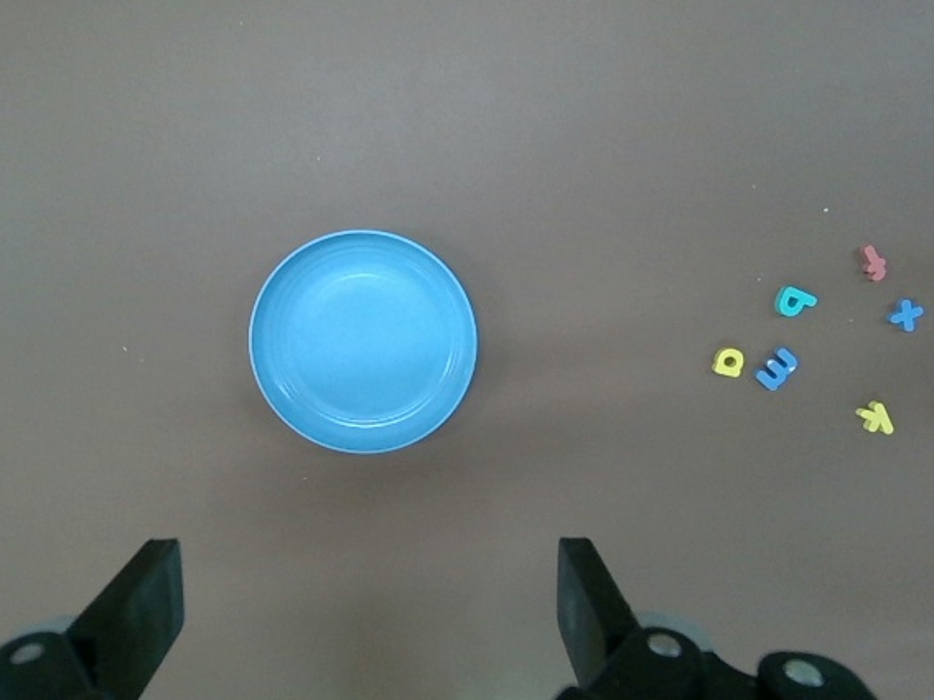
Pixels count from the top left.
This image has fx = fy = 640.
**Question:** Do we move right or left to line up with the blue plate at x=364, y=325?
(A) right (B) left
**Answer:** (B)

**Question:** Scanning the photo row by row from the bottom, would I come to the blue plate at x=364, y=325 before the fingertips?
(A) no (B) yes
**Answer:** (A)

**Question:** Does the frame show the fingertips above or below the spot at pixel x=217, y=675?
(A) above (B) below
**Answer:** (A)

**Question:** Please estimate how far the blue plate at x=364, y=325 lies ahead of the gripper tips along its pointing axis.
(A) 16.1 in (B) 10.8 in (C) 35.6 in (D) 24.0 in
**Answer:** (A)

